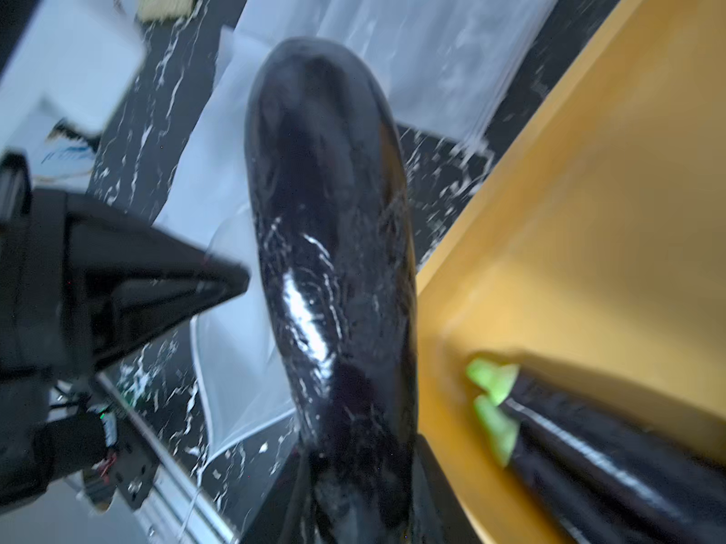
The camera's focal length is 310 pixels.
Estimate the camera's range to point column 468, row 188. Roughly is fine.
0.22 m.

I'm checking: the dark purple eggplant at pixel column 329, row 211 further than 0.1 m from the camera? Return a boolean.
False

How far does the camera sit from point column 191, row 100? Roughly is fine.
0.37 m.

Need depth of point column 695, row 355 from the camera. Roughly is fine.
0.16 m.

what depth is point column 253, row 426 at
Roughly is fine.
0.29 m.

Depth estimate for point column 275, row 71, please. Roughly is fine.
0.07 m.

